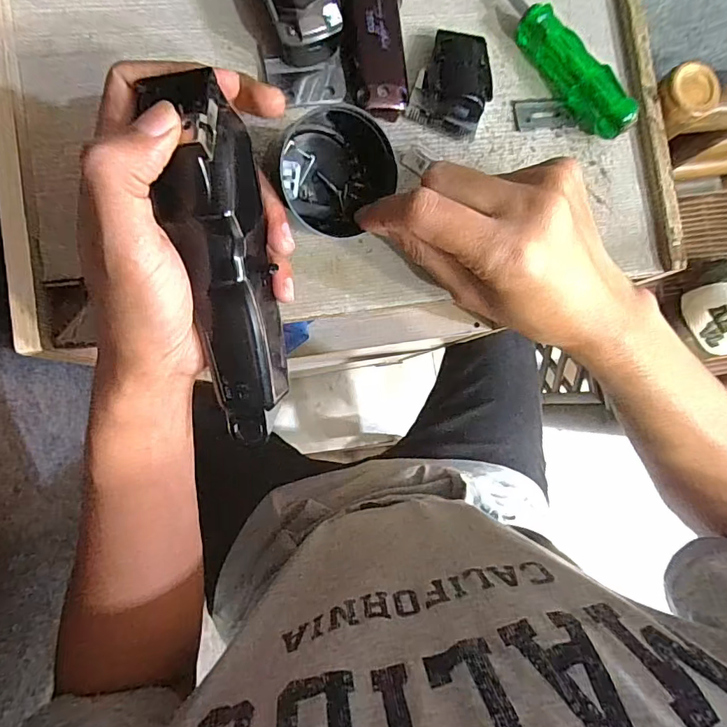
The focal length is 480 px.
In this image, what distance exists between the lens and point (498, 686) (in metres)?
0.225

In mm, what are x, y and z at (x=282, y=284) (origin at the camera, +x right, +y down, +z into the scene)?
(-41, -40, 241)

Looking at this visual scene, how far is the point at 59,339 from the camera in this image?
0.870 ft

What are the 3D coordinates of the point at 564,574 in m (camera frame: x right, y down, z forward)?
(0.129, 0.136, 0.309)

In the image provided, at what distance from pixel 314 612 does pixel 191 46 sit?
0.358m

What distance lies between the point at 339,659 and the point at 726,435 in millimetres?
275

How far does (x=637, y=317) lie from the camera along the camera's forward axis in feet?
0.878

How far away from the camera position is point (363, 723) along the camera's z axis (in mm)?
223

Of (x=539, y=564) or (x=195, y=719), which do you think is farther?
(x=539, y=564)

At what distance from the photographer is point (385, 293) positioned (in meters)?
0.292

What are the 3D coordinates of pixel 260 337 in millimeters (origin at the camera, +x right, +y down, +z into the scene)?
(-51, -13, 240)

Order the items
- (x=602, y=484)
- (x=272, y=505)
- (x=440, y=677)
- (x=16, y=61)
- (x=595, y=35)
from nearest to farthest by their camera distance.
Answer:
1. (x=440, y=677)
2. (x=16, y=61)
3. (x=595, y=35)
4. (x=272, y=505)
5. (x=602, y=484)

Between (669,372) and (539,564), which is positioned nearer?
(669,372)

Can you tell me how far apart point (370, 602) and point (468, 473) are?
11.62 inches

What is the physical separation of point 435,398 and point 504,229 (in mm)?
488

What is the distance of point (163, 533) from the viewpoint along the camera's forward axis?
0.955 ft

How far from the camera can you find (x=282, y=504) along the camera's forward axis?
1.811ft

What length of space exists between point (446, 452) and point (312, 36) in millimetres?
498

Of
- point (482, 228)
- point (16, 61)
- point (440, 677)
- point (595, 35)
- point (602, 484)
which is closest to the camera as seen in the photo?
point (482, 228)

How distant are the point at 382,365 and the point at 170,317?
96.3 cm

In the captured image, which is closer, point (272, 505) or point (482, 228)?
point (482, 228)

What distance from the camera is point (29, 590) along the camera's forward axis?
16.20 inches

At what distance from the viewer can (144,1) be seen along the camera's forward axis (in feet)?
0.927
